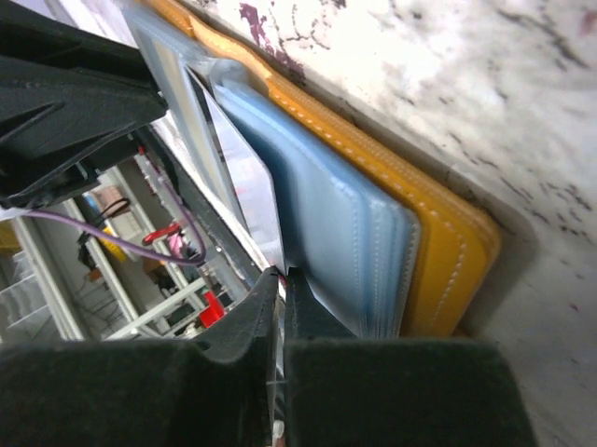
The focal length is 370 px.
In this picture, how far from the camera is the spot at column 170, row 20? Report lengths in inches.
5 in from the camera.
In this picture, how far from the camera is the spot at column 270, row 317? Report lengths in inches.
4 in from the camera.
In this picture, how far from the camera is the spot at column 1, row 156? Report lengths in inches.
6 in from the camera.
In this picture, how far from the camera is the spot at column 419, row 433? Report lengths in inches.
1 in from the camera.
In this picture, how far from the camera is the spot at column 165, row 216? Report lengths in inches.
108 in from the camera.
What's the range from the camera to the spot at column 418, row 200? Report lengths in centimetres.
I'd estimate 6 cm.
